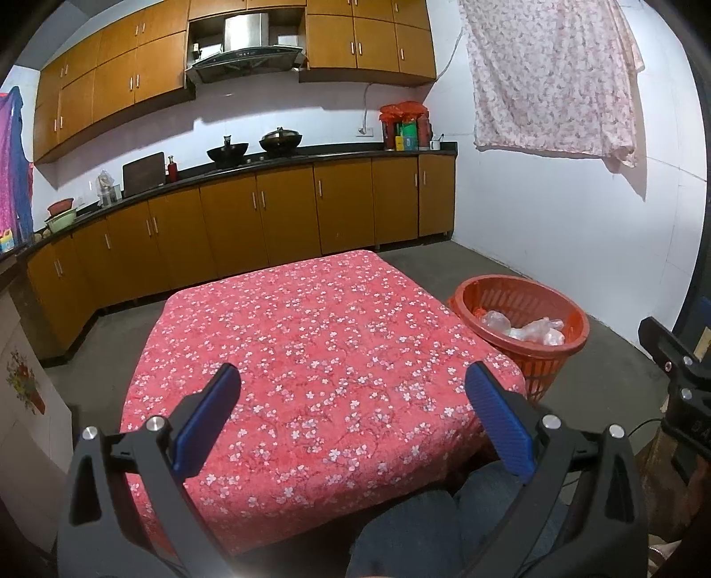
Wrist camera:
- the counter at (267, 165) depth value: 150.5 centimetres
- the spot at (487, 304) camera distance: 56.0 centimetres
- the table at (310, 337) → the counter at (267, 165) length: 147.1 centimetres
